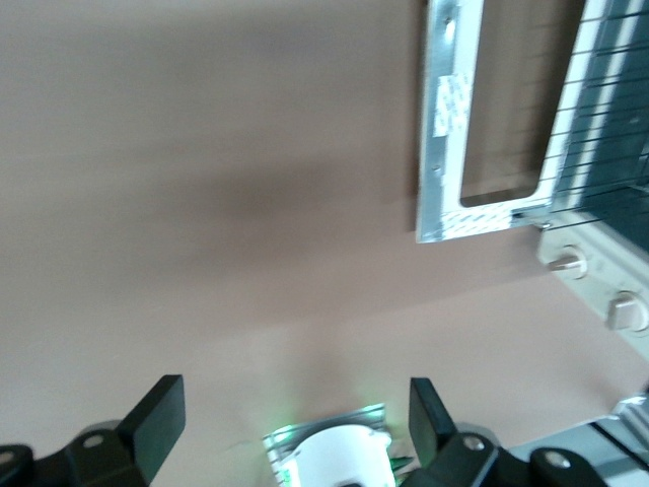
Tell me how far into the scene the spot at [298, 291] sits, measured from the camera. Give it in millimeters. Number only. 453
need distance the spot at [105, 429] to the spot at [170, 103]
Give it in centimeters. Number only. 27.6
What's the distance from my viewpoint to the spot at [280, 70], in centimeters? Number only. 31.8
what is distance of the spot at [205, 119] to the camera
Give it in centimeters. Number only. 32.6
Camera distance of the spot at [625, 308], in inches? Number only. 13.6
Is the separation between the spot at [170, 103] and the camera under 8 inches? no
